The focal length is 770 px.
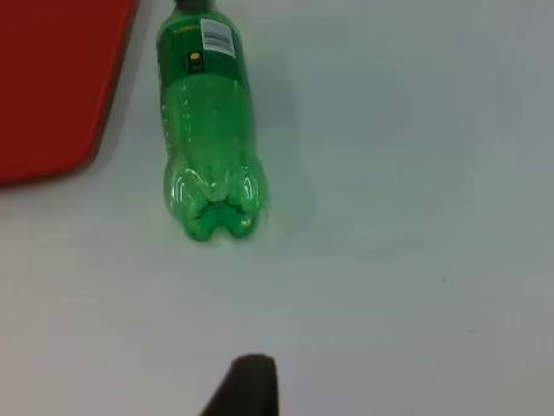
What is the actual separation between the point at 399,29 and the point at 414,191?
166 millimetres

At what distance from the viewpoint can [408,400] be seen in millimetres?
411

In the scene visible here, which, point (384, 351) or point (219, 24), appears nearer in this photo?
point (384, 351)

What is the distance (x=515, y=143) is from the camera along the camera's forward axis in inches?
20.47

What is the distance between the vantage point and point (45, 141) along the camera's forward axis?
0.547m

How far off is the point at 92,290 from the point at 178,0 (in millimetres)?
240

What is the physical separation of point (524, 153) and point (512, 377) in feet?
0.546

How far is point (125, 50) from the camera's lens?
0.609 meters

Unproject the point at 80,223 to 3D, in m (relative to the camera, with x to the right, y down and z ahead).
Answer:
(-0.125, 0.010, 0.504)

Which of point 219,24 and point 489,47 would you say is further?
point 489,47

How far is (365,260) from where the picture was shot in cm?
46.9

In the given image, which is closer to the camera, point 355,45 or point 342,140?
point 342,140

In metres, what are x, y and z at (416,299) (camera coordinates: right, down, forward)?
(0.081, 0.053, 0.449)

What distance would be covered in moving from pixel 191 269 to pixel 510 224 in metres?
0.199

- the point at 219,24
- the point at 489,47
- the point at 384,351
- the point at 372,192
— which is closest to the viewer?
the point at 384,351

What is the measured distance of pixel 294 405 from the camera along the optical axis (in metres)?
0.414

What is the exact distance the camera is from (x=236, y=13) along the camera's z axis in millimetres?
631

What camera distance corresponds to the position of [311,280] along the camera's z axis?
0.463 metres

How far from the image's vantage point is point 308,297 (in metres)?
0.456

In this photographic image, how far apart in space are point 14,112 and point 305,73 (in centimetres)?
21.2

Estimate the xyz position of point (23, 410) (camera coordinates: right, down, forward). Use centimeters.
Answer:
(-13.5, 10.8, 42.5)

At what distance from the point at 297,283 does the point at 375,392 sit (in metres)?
0.082

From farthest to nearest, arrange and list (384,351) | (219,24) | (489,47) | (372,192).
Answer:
(489,47) > (219,24) > (372,192) > (384,351)
